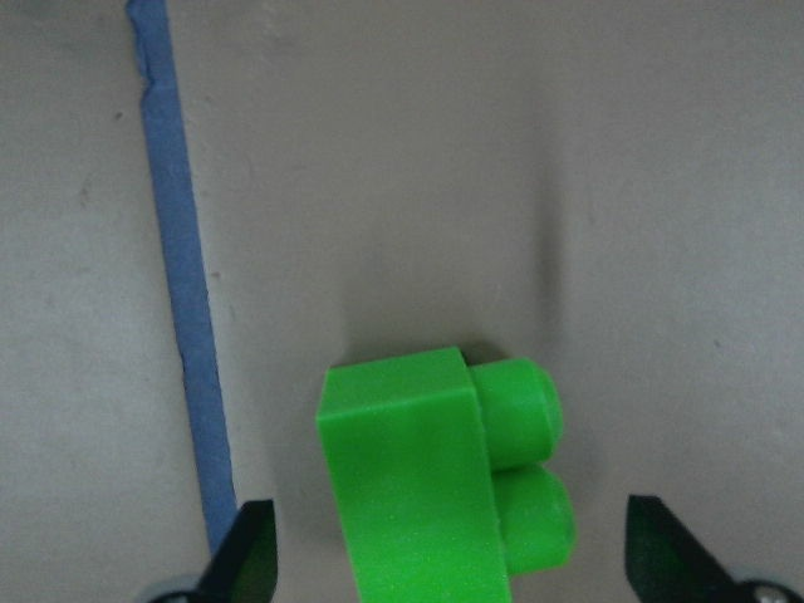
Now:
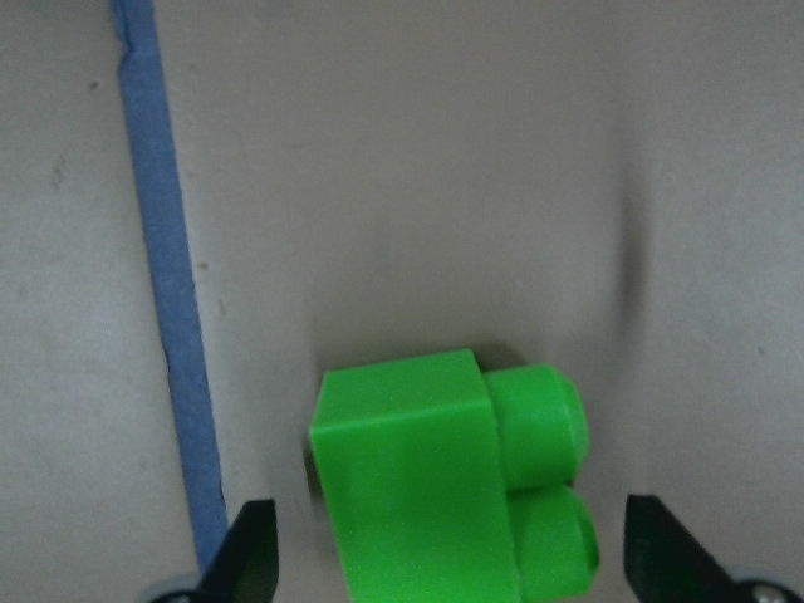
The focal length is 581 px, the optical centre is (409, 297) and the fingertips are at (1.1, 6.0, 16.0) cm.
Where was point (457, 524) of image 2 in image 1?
[448, 500]
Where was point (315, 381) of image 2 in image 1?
[318, 377]
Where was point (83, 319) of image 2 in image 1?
[106, 325]
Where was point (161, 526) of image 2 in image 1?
[175, 517]
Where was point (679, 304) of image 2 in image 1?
[642, 303]
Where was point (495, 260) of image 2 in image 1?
[477, 266]
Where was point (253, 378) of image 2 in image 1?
[261, 376]
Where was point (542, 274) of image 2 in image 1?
[518, 278]
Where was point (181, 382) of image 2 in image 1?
[195, 381]
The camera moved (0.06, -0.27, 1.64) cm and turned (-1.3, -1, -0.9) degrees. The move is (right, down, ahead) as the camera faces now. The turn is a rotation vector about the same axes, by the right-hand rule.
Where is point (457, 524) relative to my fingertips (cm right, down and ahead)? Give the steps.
Match in image 1: (448, 500)
Lens distortion: small
Corrected for the turn = (448, 500) rotated by (1.3, 1, 0.9) degrees = (455, 486)
Disparity in y = 486 - 524 = -38 px
Pixels from centre = 486 - 297 = 189 px
Depth = (focal length * move down - pixels from centre * move ahead) / disparity = (581 * (-0.27) - 189 * 1.64) / (-38) = (-156.87 - 309.96) / (-38) = -466.83 / (-38) = 12.3 cm
Right of the camera = (x - centre x) * depth / focal length = (457 - 409) * 12.3 / 581 = 1.0 cm
Down from the camera = (y - centre y) * depth / focal length = (524 - 297) * 12.3 / 581 = 4.8 cm
Offset = (right, down, depth) - fingertips = (1.0, 4.8, 12.3) - (1.1, 6.0, 16.0) = (-0.1, -1.2, -3.7) cm
Would closing now pinch that exact spot? maybe
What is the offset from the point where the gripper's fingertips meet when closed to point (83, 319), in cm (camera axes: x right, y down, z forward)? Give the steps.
Match in image 1: (106, 325)
Lens distortion: small
Corrected for the turn = (106, 325) rotated by (1.3, 1, 0.9) degrees = (119, 307)
Disparity in x = 119 - 83 = 36 px
Pixels from centre = 119 - 409 = -290 px
Depth = (focal length * move right - pixels from centre * move ahead) / disparity = (581 * 0.06 - (-290) * 1.64) / 36 = (34.86 - (-475.6)) / 36 = 510.46 / 36 = 14.2 cm
Right of the camera = (x - centre x) * depth / focal length = (83 - 409) * 14.2 / 581 = -8.0 cm
Down from the camera = (y - centre y) * depth / focal length = (319 - 297) * 14.2 / 581 = 0.5 cm
Offset = (right, down, depth) - fingertips = (-8.0, 0.5, 14.2) - (1.1, 6.0, 16.0) = (-9.1, -5.5, -1.8) cm
Would closing now pinch that exact spot? no
